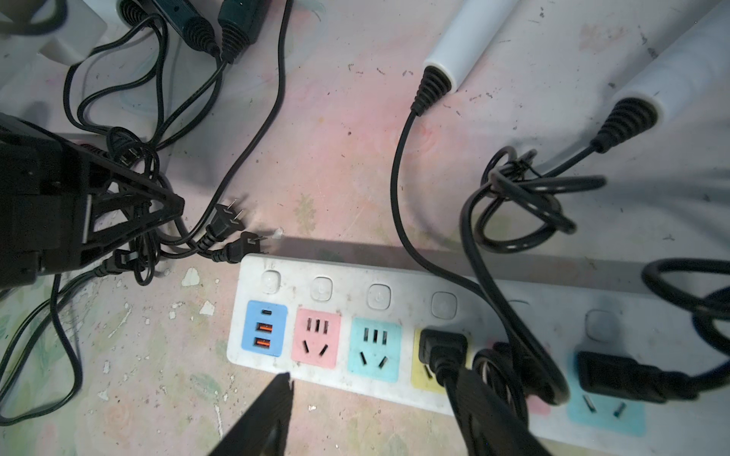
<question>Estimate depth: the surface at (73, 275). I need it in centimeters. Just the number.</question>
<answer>28.8</answer>
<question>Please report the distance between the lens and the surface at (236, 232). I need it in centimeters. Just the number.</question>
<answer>24.2</answer>
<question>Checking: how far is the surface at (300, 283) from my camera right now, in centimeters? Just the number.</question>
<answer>18.8</answer>
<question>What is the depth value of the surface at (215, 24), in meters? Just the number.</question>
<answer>0.297</answer>
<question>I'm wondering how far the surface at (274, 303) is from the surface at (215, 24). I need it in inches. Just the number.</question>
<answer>12.4</answer>
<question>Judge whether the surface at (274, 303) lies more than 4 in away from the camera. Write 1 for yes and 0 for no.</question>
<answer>1</answer>
